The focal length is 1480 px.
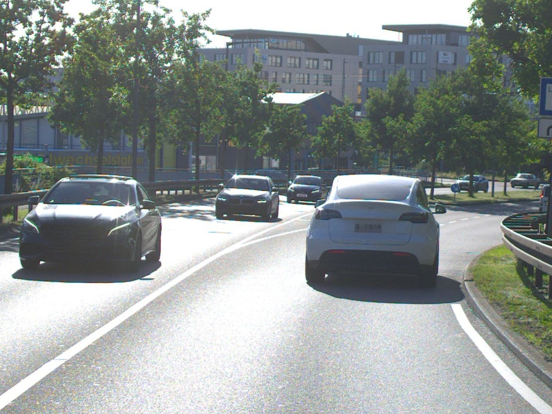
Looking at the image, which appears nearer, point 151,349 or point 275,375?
point 275,375

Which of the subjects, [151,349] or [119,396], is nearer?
[119,396]

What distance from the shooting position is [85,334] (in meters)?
14.4

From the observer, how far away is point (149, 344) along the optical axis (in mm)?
13481

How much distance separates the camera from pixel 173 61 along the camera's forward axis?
62.8 meters

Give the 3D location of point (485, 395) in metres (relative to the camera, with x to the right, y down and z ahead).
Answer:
(1.54, 1.37, 10.77)

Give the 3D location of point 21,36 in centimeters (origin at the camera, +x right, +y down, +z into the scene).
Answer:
(-683, -455, 3988)

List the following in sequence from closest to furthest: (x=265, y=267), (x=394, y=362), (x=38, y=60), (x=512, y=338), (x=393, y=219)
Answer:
(x=394, y=362) < (x=512, y=338) < (x=393, y=219) < (x=265, y=267) < (x=38, y=60)

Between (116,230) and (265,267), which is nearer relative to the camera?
(116,230)

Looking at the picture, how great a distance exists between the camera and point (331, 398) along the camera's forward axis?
10.4 metres

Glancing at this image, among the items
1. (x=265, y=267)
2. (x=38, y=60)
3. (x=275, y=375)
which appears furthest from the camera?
(x=38, y=60)

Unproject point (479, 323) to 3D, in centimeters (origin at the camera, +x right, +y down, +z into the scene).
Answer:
(223, 127, 1617)

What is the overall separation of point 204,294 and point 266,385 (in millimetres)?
8179

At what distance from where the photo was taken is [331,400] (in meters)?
10.2

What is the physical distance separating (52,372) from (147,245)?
11.6 meters

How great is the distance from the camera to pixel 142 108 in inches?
2134

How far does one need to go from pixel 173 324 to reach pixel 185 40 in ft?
164

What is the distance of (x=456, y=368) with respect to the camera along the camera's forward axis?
12.3 metres

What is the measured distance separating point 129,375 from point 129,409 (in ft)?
5.85

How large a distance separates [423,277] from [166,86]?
43219 mm

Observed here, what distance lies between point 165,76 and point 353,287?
42554mm

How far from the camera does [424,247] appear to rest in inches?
797

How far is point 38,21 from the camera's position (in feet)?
128
